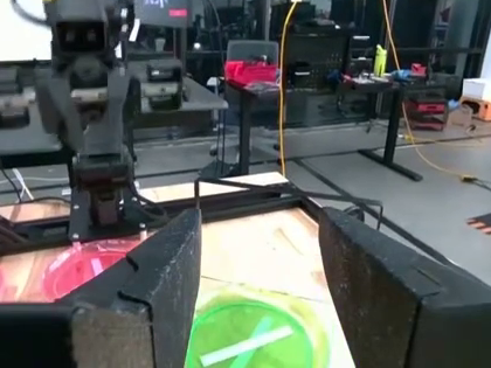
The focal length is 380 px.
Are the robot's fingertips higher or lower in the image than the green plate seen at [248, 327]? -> higher
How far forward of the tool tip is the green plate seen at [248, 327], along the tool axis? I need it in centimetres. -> 20.8
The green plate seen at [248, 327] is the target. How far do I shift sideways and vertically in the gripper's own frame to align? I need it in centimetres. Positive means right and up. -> 1.0, -24.5
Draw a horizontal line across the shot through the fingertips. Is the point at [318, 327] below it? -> yes
